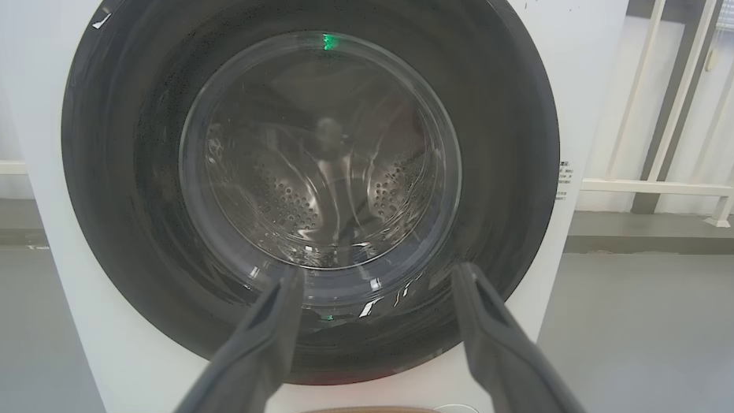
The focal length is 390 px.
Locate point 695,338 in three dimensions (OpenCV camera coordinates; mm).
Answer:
(821, 330, 908)

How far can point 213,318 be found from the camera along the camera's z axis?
42.1 centimetres

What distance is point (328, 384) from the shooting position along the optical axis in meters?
0.47

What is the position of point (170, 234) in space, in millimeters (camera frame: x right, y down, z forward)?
(-202, 29, 399)

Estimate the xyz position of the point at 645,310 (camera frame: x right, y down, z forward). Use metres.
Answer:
(0.765, 0.285, 1.016)

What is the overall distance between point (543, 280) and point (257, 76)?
0.41 metres

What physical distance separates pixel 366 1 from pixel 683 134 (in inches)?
62.16

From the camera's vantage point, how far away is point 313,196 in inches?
18.30

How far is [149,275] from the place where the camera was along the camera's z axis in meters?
0.39

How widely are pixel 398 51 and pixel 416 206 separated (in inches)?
7.09

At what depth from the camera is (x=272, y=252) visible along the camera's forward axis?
0.48m

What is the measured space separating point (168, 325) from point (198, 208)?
12.9 centimetres

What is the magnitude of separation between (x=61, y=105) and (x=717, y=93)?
6.047ft

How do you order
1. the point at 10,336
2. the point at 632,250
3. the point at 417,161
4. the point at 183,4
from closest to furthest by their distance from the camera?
1. the point at 183,4
2. the point at 417,161
3. the point at 10,336
4. the point at 632,250

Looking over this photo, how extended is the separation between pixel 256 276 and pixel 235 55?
245mm

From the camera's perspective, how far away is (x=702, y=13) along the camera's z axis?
1.22 metres

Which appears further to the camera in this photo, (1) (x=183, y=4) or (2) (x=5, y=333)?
(2) (x=5, y=333)

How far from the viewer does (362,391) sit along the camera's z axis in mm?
519

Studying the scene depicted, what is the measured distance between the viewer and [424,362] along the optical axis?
1.506ft

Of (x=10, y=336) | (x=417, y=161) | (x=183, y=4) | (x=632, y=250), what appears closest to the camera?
(x=183, y=4)

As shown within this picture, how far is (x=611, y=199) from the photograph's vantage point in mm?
1537

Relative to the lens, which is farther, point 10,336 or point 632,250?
point 632,250

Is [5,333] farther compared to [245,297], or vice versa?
[5,333]
